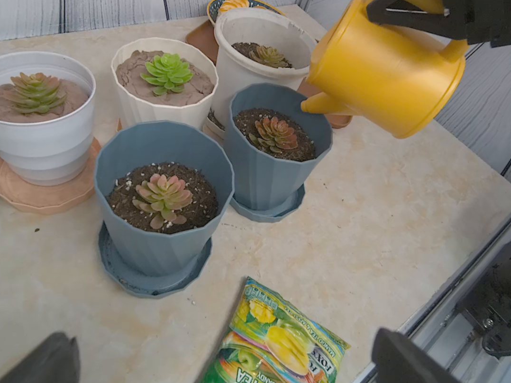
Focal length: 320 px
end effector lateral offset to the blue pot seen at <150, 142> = 7.4cm to the left
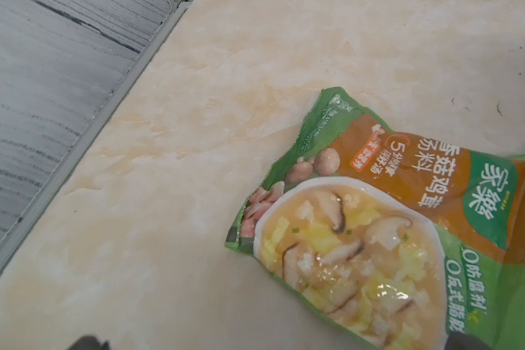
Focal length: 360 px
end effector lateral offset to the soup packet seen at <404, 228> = 6.9cm to the right
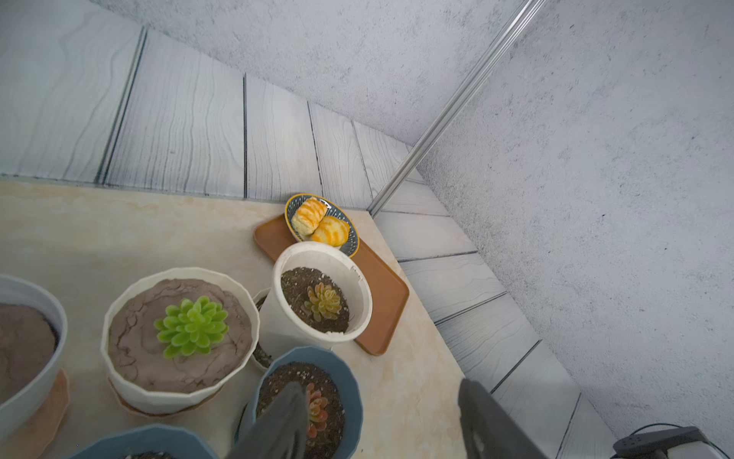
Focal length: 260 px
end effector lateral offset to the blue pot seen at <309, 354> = 8.9cm to the left
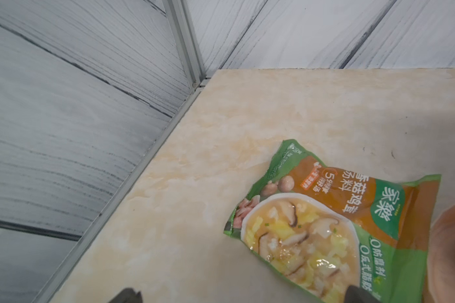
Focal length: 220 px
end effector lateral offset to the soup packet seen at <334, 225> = 7.8cm to the right
